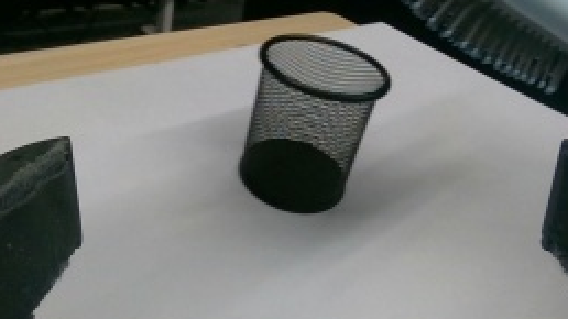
[request] Determine whether the cup at pixel (315, 150) is narrower than 3 centimetres.
[reply] no
[request] Estimate the actual length of the cup at pixel (315, 150). (in centimetres) No need to be exact.
[reply] 13
[request] What distance is the cup at pixel (315, 150) from the camera at? (in centimetres) No need to be exact.
[reply] 32
